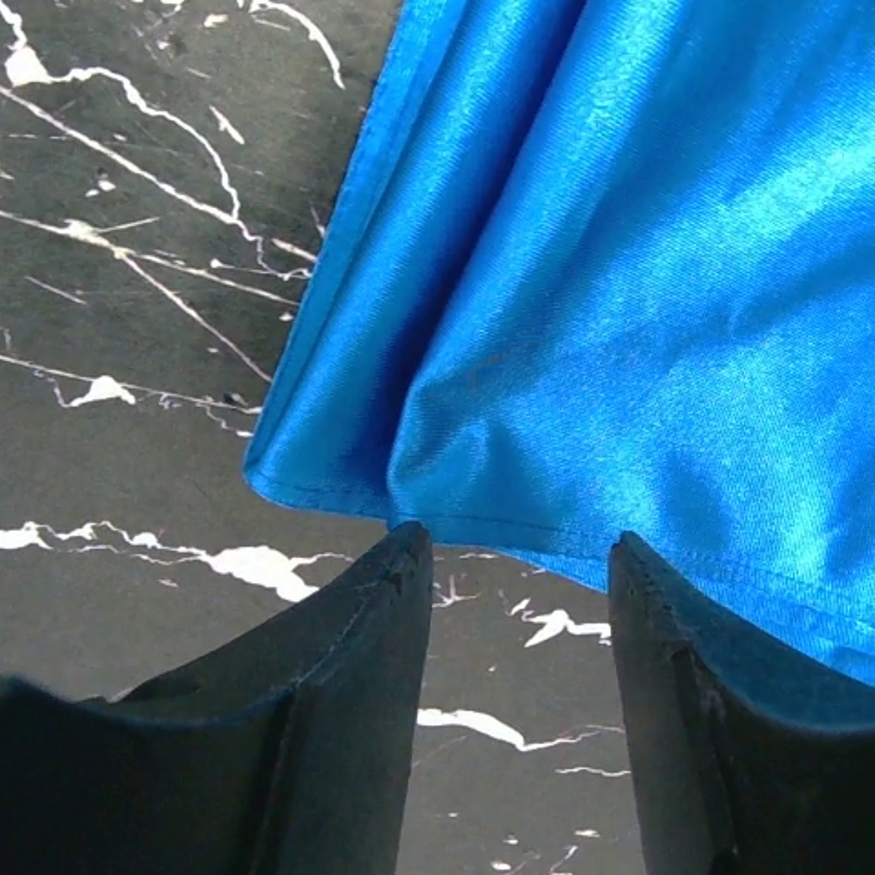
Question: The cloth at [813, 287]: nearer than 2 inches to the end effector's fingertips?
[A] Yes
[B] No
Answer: B

